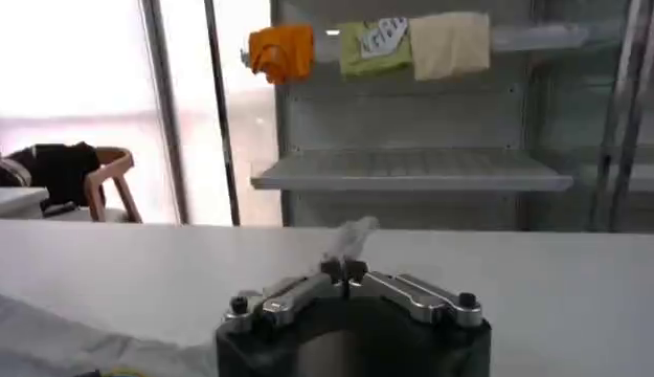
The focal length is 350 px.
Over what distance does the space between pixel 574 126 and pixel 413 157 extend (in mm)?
461

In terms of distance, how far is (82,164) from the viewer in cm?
164.3

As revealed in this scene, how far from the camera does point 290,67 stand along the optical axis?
3.107 feet

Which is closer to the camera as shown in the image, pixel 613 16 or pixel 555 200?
pixel 613 16

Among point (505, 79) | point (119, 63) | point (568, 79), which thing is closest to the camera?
point (568, 79)

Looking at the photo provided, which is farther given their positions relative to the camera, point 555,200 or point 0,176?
point 0,176

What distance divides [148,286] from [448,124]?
1.143m

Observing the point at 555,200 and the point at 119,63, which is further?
the point at 119,63

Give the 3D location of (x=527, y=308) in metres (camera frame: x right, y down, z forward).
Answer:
(0.177, 0.105, 0.298)

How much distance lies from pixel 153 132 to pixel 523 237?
72.43 inches

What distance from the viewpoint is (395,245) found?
432 millimetres

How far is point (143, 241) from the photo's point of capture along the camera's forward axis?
0.494m

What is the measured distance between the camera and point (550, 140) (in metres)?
1.044

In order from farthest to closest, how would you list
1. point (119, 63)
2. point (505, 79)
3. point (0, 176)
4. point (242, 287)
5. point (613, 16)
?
point (119, 63)
point (0, 176)
point (505, 79)
point (613, 16)
point (242, 287)

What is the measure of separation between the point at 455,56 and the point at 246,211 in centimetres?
123.3

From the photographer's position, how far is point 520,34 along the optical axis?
0.843 meters

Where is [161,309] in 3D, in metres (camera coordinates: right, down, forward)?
(-0.158, 0.115, 0.329)

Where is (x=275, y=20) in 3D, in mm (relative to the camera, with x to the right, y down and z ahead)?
(-194, -635, 1320)

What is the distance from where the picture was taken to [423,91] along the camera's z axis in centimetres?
124.9

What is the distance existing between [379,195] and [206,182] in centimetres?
94.1

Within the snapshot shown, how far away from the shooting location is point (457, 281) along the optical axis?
34.6 centimetres

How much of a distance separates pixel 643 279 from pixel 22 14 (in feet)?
8.421

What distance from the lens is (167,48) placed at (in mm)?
1669
